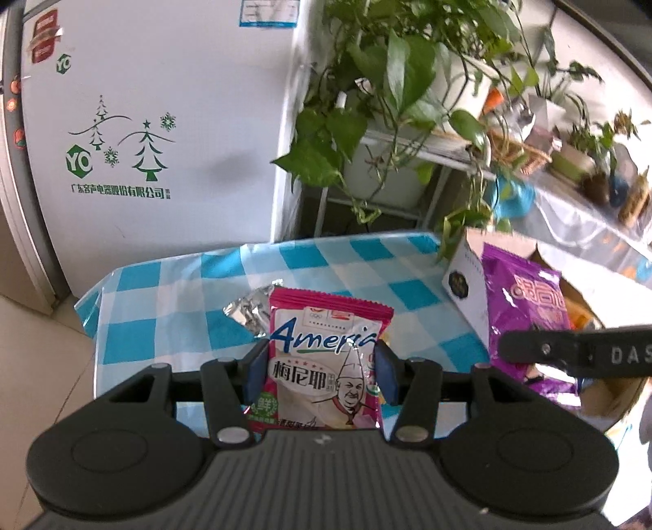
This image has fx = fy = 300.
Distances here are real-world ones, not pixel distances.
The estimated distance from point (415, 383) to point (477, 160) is 41 cm.
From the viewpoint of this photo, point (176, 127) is 31 cm away.
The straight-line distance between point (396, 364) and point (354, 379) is 3 cm.
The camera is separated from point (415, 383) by 8 cm.
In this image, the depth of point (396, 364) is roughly 11 cm.
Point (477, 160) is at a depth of 38 cm.
